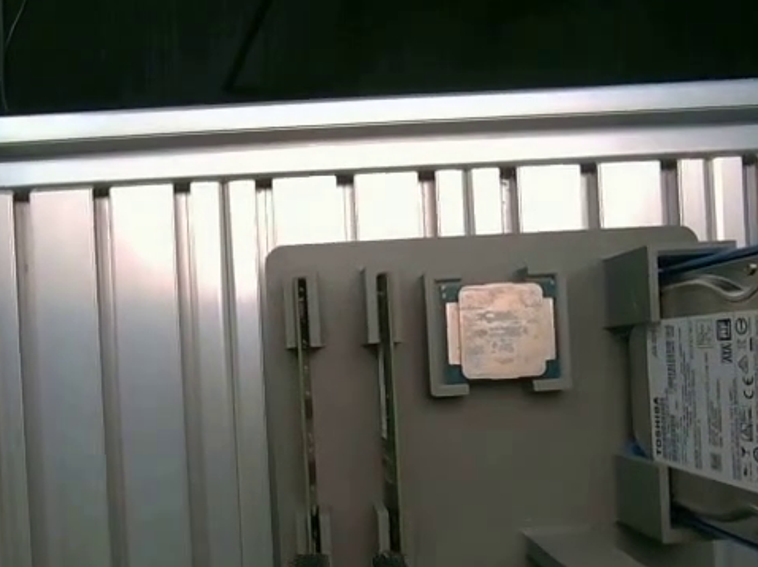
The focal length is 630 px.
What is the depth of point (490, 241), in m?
0.297
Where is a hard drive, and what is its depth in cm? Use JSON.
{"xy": [727, 368], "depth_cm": 22.1}
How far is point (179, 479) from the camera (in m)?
0.304
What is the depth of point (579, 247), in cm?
29.8
